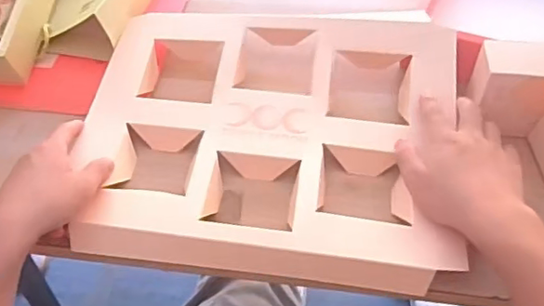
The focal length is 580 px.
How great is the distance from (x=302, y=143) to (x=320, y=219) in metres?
0.09

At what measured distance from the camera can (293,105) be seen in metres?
0.62

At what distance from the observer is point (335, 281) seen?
1.731ft

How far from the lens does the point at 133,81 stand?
64.3cm

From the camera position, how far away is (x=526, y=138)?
631mm

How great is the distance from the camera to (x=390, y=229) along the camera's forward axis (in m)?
0.53

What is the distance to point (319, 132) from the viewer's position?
606 mm

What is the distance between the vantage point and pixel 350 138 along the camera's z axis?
0.61 meters

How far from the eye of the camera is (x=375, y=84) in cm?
65.7

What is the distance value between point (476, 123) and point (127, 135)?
355 mm

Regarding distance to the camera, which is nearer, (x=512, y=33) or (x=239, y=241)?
(x=239, y=241)

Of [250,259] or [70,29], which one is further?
[70,29]

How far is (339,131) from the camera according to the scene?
609mm

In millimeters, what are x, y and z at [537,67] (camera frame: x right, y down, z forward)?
(271, -89, 618)

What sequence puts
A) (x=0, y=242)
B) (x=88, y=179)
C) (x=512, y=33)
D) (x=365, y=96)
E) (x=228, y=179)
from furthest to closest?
(x=512, y=33) → (x=365, y=96) → (x=228, y=179) → (x=88, y=179) → (x=0, y=242)

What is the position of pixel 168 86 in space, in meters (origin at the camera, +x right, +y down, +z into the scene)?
(-0.122, -0.079, 0.673)

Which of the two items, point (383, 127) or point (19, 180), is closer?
point (19, 180)

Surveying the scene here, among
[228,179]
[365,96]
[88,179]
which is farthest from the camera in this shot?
[365,96]

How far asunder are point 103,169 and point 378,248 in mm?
269

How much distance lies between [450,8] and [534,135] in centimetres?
42.4

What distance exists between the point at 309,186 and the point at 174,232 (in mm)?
135

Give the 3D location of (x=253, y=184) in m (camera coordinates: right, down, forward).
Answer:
(-0.020, 0.032, 0.591)

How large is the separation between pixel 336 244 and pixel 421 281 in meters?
0.08
